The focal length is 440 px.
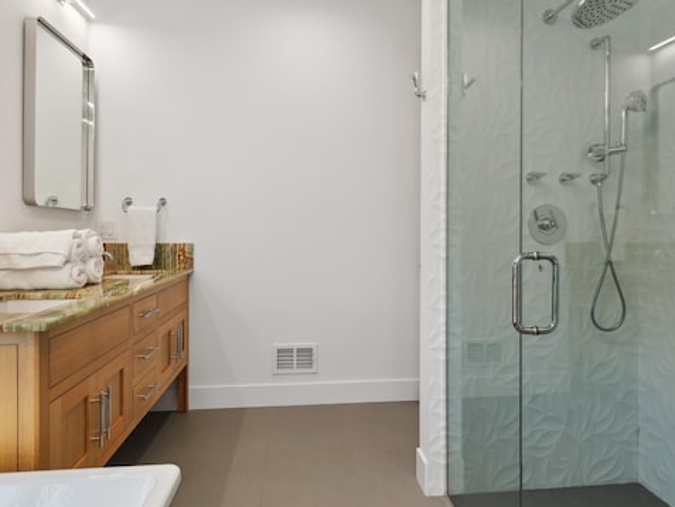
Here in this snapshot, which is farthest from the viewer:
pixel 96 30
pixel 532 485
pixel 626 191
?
pixel 96 30

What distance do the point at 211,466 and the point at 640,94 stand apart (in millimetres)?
2173

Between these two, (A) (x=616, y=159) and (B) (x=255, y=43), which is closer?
(A) (x=616, y=159)

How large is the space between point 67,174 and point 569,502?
8.68 ft

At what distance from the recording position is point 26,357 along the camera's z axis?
1123 mm

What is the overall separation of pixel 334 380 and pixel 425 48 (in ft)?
6.65

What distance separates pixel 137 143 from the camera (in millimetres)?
2760

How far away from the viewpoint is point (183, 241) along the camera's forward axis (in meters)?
2.80

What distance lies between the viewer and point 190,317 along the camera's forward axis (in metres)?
2.83

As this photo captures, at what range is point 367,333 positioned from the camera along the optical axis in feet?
9.61

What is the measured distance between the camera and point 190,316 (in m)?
2.83

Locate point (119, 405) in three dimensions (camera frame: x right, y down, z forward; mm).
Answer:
(-825, 577, 1734)

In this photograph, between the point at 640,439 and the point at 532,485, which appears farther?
the point at 532,485

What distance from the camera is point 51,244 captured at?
1.78m

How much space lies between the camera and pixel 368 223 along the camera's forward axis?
291cm

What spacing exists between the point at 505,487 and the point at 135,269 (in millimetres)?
2242

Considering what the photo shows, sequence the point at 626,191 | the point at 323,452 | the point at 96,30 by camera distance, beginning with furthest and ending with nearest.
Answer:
the point at 96,30 > the point at 323,452 > the point at 626,191

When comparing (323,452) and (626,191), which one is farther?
(323,452)

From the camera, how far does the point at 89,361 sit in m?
1.44

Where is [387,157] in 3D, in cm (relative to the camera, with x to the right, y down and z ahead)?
(33, -63, 290)

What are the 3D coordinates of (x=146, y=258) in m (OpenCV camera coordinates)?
(-1.12, 0.03, 2.66)

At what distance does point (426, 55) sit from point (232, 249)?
5.34 ft

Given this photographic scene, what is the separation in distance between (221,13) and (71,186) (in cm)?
139
